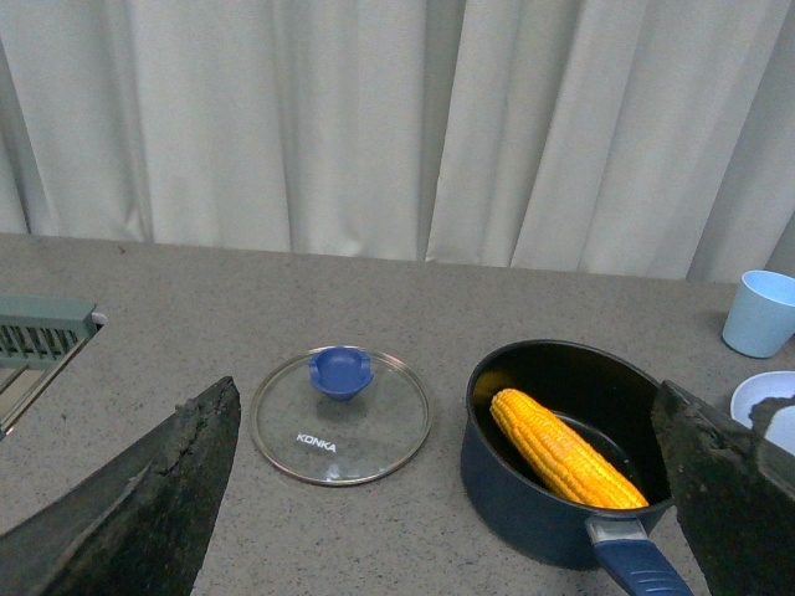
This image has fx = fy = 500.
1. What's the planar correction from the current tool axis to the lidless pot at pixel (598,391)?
Right 17.1cm / down 22.2cm
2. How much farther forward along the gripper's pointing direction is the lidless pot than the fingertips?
Approx. 26.7cm
